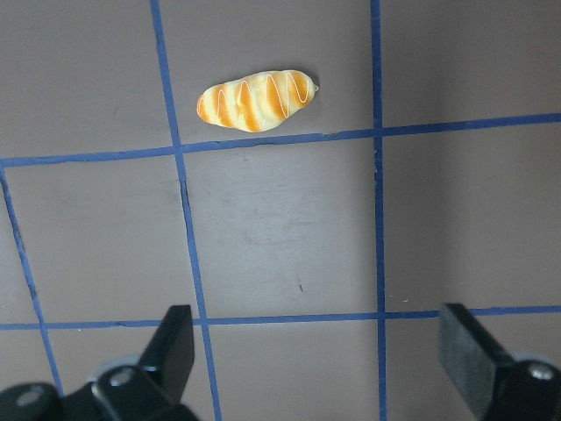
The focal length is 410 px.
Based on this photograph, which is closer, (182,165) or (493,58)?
(493,58)

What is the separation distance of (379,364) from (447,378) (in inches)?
3.73

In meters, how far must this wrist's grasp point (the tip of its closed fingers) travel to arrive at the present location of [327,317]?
0.404

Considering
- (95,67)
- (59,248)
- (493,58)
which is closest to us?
(493,58)

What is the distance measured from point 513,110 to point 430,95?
3.62 inches

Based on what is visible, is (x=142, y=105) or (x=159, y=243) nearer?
(x=142, y=105)

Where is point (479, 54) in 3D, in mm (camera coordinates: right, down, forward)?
(204, -165, 437)

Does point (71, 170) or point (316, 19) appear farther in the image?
point (71, 170)

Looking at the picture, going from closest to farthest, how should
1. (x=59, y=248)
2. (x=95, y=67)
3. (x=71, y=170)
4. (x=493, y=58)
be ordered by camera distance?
(x=493, y=58), (x=95, y=67), (x=71, y=170), (x=59, y=248)

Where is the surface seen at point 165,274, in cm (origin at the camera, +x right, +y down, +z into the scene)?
(-16.4, 8.8, 54.8)

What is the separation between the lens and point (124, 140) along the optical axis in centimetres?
49.8

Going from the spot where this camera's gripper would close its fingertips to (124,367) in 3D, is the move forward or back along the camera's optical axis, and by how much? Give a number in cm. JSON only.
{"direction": "back", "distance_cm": 6.0}

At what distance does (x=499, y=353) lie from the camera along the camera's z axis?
0.110 m

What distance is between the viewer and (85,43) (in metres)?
0.468

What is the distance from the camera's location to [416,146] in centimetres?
47.1

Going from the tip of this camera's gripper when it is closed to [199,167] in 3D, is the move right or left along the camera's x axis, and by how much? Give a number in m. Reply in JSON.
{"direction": "left", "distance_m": 0.119}

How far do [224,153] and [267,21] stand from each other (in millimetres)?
155

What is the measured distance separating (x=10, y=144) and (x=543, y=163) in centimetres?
64.0

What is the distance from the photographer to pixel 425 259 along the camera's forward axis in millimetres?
511

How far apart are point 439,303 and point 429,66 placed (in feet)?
0.954

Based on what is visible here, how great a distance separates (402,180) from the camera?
1.588ft

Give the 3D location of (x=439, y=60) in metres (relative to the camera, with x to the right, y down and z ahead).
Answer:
(0.164, -0.161, 0.442)

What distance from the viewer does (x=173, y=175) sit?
0.506m

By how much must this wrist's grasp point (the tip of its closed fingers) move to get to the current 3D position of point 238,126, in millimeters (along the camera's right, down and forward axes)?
(-66, -130, 298)

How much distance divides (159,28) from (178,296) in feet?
1.098

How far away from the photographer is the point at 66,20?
463 mm

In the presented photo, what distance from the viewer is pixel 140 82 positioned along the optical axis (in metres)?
0.476
